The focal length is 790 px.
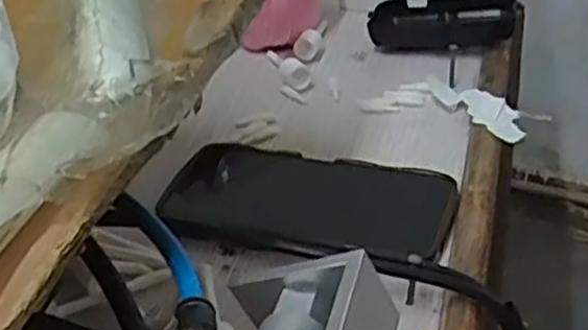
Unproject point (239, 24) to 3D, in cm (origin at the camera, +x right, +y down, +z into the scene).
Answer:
(-2.4, -6.1, 34.6)

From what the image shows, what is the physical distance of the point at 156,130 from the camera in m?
0.27

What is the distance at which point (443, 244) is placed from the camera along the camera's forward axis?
429 millimetres

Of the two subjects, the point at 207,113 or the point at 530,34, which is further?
the point at 530,34

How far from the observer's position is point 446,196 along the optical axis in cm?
45.5

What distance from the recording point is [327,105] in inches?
22.48

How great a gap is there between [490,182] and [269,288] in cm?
20.5

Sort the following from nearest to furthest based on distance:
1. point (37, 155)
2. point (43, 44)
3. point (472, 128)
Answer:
point (37, 155) < point (43, 44) < point (472, 128)

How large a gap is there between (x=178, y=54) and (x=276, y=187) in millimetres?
181

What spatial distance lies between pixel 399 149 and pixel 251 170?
0.10m

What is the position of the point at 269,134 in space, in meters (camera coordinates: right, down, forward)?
(-0.016, -0.021, 0.539)

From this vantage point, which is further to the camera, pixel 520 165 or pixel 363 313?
pixel 520 165

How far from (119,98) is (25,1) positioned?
0.13m

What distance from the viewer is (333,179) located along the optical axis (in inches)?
19.02

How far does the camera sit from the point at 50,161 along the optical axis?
0.25 metres

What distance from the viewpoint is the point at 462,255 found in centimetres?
41.6

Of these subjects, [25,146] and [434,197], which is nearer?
[25,146]

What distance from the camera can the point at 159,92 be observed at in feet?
0.94

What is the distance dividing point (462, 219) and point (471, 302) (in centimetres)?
7.0

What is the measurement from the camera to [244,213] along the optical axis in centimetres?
47.8

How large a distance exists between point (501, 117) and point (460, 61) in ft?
0.27

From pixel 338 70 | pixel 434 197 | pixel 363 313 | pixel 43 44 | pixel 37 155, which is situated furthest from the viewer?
pixel 338 70

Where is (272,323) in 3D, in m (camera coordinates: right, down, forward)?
(-0.008, 0.059, 0.293)
